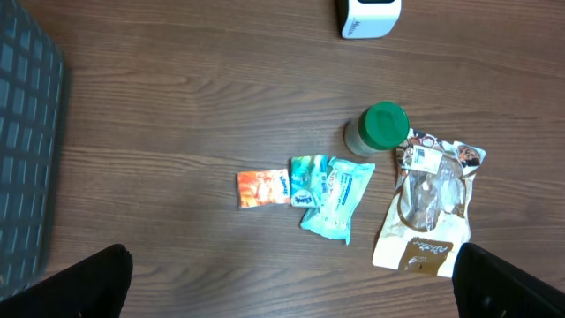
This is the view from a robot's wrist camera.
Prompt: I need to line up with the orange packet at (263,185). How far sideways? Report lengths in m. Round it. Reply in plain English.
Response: Centering the tool tip on the orange packet at (263,185) calls for a sideways translation of 0.03m left.

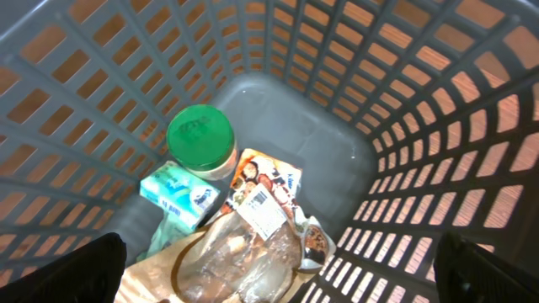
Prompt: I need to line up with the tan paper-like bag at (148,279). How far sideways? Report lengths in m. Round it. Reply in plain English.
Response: Centering the tool tip on the tan paper-like bag at (148,279) calls for a sideways translation of 0.12m left.

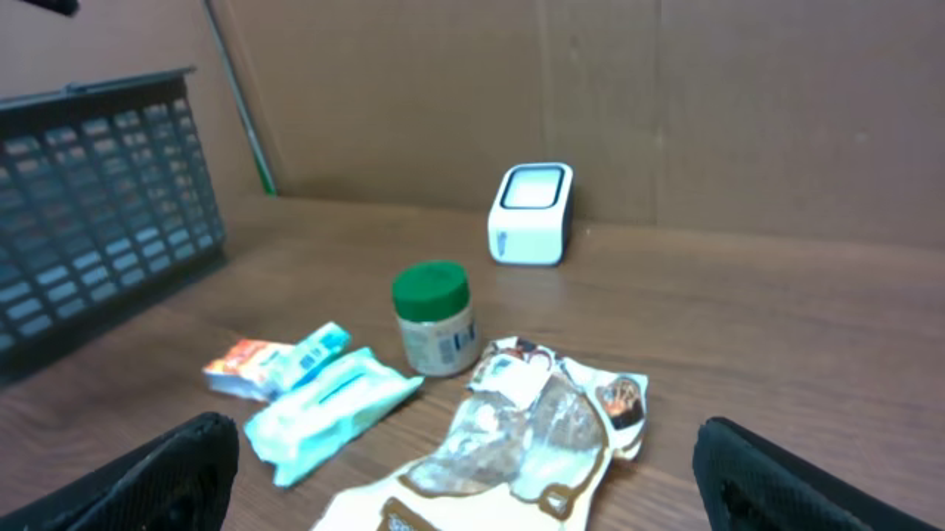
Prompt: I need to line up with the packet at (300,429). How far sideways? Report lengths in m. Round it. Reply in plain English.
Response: Centering the tool tip on the packet at (300,429) calls for a sideways translation of 0.13m left.

